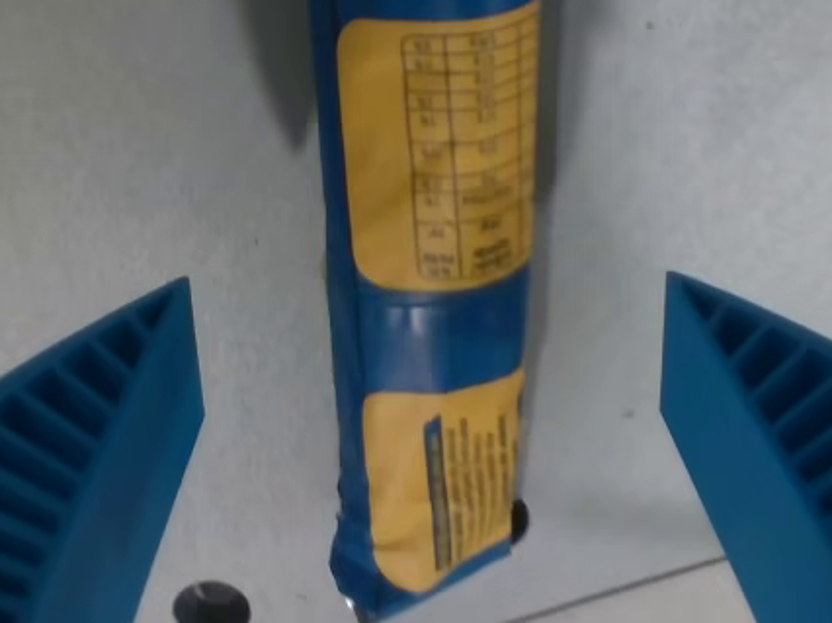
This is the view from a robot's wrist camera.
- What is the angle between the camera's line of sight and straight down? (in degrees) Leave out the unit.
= 29
